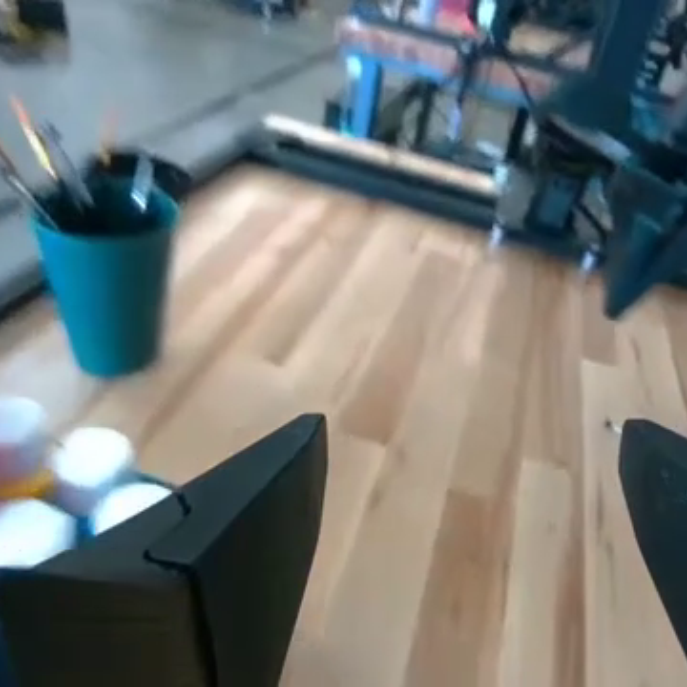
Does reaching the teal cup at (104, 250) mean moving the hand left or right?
Relative to my fingers, the teal cup at (104, 250) is on my left.

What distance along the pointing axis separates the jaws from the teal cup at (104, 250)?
The teal cup at (104, 250) lies ahead of the gripper tips, along the gripper axis, by 9.5 in.

